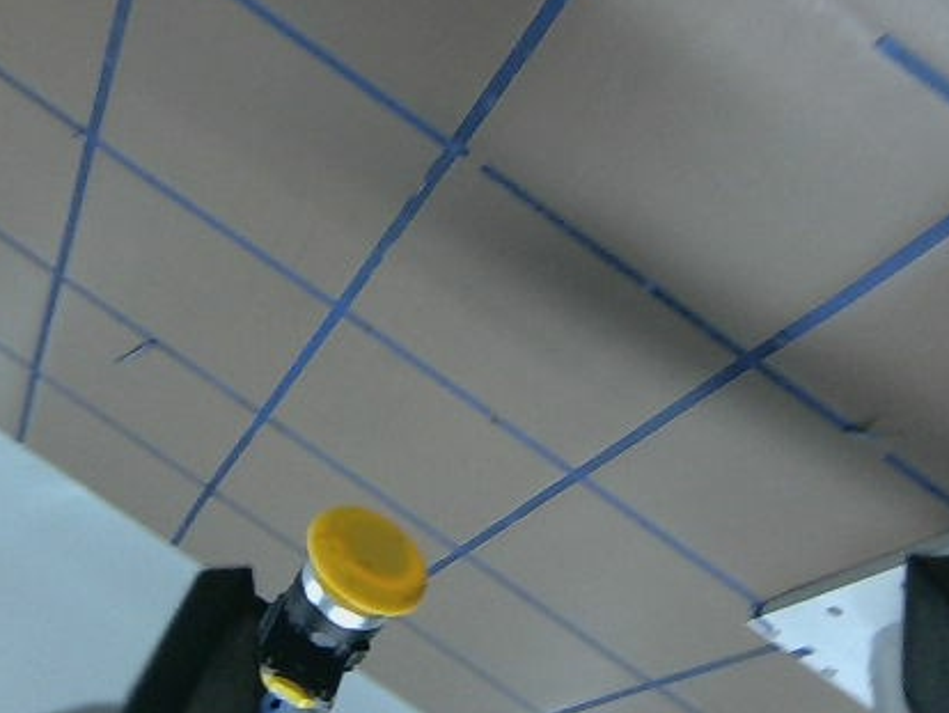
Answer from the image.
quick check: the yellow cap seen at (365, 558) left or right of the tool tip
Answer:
left
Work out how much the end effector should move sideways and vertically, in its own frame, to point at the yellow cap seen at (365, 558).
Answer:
left 59 millimeters, down 95 millimeters
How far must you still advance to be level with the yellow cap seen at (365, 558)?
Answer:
215 millimeters
